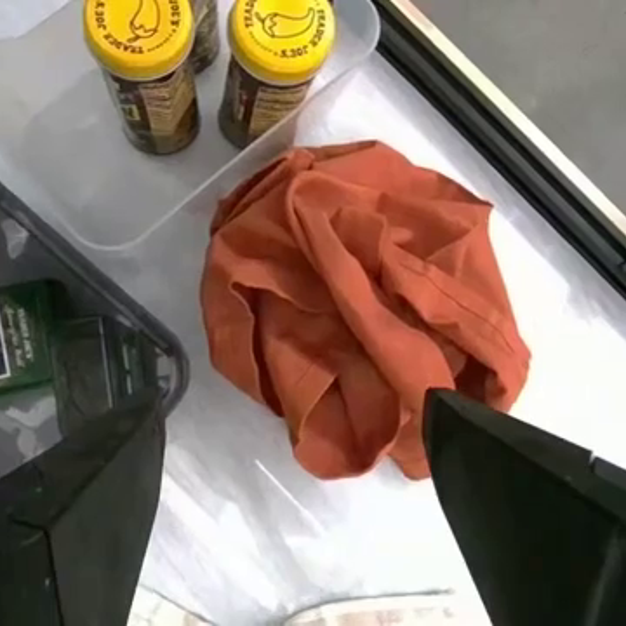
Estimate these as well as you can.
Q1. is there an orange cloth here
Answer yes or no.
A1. Yes.

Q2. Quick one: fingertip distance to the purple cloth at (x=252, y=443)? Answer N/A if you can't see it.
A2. N/A

